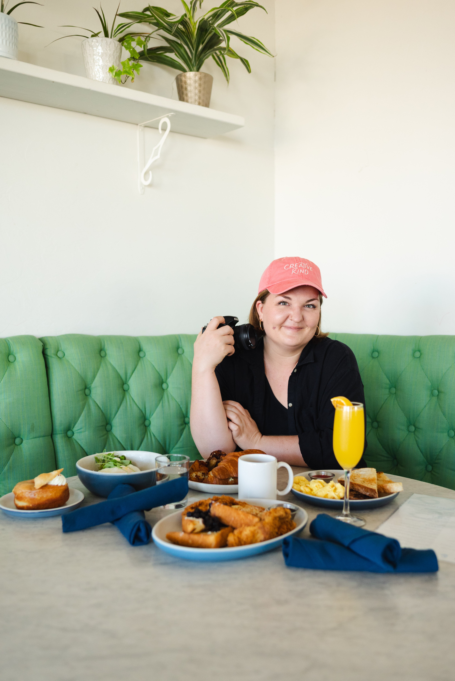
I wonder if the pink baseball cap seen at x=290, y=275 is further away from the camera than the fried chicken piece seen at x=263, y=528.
Yep.
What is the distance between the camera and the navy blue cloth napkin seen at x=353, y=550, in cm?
136.5 cm.
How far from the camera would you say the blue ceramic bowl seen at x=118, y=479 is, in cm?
170.5 cm.
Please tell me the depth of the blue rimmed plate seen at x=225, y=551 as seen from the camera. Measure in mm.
1368 mm.
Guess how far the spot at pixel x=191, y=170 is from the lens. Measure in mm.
3169 mm.
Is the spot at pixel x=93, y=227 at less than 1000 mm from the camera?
Nope.
